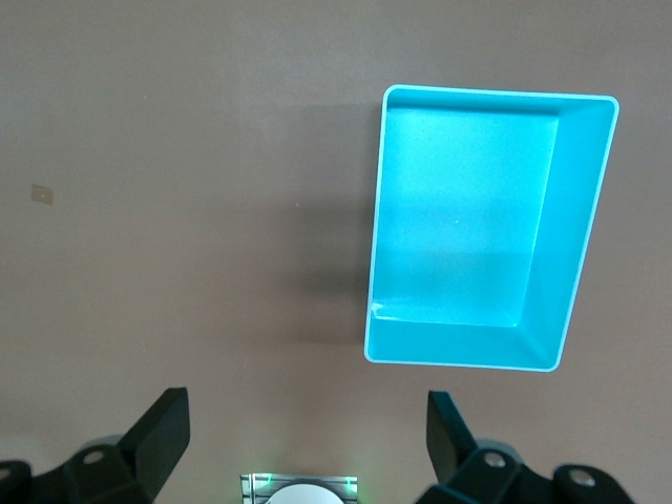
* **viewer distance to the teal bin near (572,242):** 46.9 cm
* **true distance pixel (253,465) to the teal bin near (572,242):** 58.9 cm
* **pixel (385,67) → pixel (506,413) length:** 53.5 cm
